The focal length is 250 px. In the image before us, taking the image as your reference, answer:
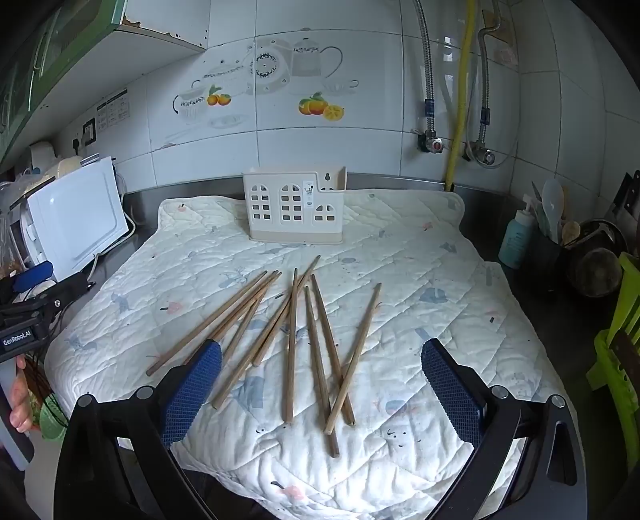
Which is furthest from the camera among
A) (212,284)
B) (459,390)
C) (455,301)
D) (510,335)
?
(212,284)

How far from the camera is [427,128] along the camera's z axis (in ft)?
1.398

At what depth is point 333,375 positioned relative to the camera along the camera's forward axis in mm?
237

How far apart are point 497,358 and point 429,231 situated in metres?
0.358

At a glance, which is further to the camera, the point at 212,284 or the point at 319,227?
the point at 319,227

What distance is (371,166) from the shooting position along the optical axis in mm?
519

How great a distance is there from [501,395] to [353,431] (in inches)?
6.48

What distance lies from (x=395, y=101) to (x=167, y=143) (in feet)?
1.899

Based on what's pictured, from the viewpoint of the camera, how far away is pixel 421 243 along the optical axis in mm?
477

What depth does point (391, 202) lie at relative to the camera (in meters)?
0.522

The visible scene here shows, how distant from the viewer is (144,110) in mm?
438

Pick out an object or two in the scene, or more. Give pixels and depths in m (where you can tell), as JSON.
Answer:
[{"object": "quilted mat", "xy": [420, 255], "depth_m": 0.434}, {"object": "wall chart", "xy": [113, 111]}, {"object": "cream utensil holder", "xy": [295, 207], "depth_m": 0.442}]

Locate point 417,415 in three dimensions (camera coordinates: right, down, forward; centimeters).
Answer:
(9.3, 13.5, 19.0)

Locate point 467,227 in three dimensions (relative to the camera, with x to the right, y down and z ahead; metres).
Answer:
(0.375, -0.115, 0.537)

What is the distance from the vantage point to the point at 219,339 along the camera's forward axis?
275mm

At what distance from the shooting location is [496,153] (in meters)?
0.437

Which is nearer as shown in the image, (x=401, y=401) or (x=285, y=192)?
(x=401, y=401)

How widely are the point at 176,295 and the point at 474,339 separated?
43.5 cm
